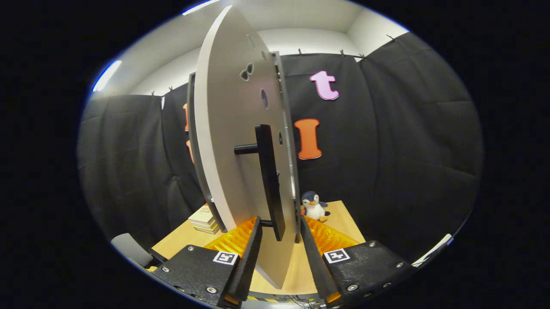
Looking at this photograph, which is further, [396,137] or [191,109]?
[396,137]

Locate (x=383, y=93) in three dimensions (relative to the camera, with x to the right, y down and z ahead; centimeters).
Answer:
(70.1, -51.2, 64.3)

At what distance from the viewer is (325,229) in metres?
0.105

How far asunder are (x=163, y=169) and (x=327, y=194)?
1.373 meters

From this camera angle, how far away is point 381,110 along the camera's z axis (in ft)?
2.312

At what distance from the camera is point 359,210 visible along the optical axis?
90.5 cm

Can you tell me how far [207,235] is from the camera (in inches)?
23.86

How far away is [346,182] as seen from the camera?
2.895ft

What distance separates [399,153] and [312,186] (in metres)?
0.662

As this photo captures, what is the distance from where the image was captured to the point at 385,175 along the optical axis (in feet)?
2.563

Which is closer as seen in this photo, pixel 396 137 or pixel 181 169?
pixel 396 137

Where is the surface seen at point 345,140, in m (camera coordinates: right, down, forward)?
(0.425, -0.145, 0.830)

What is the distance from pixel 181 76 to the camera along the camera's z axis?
2.802 feet

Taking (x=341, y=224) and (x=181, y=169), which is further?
(x=181, y=169)

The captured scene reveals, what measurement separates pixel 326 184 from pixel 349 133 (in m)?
0.420

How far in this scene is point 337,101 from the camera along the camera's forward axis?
0.784 m

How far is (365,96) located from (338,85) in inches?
8.29

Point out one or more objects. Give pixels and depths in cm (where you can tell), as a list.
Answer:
- counter (343, 223): 59.0 cm
- toy penguin (313, 206): 64.3 cm
- shoe cabinet door (227, 141)
